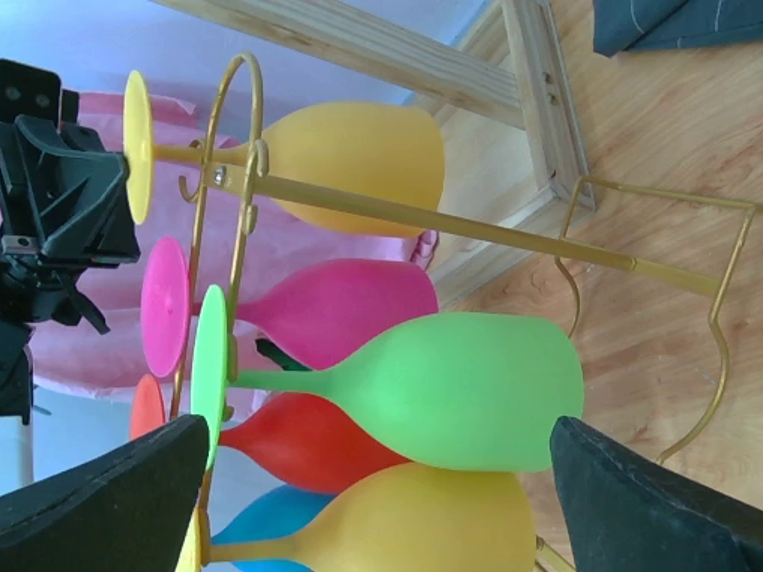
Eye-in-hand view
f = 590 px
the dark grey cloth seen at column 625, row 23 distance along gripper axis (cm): 39.9
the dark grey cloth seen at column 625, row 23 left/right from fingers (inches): 7.0 right
